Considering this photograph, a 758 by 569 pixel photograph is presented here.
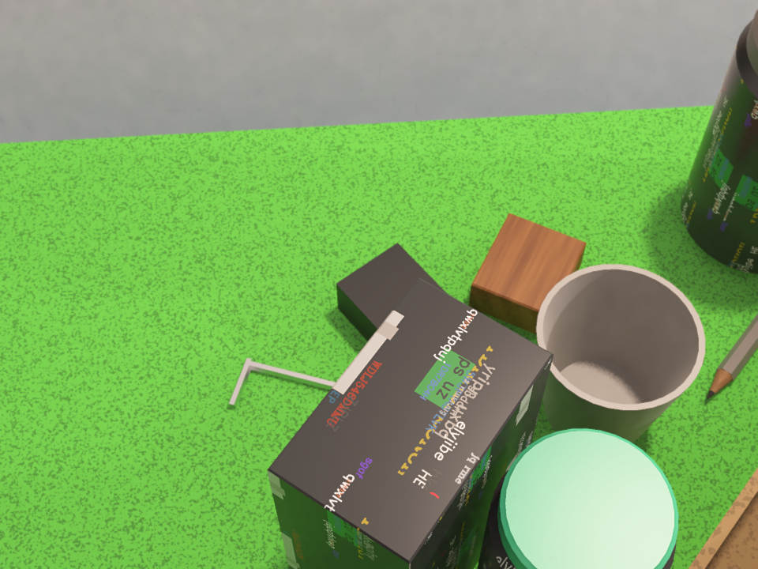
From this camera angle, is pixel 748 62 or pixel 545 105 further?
pixel 545 105

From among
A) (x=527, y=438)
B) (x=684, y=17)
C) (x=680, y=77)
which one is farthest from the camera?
(x=680, y=77)

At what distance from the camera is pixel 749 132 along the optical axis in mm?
571

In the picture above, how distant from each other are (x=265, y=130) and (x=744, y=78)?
29.4 centimetres

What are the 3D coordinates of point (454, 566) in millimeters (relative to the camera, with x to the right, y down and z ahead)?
(33, 123, 503)

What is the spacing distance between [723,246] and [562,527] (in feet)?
0.878

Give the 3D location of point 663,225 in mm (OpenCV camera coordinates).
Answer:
(167, -35, 675)

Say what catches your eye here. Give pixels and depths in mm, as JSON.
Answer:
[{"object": "block", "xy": [523, 271], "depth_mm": 629}, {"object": "box", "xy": [410, 442], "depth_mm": 428}]

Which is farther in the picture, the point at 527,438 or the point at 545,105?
the point at 545,105

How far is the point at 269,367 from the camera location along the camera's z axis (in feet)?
2.039

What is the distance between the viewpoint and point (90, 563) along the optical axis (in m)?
0.569

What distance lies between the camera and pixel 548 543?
429 millimetres

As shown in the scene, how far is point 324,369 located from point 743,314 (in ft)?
0.775

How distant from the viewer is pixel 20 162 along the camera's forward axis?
2.306 ft

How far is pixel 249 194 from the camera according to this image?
68.9cm

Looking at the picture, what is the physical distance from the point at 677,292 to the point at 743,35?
13.3 cm

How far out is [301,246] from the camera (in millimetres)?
669

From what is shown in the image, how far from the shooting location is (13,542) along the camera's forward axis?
0.575m
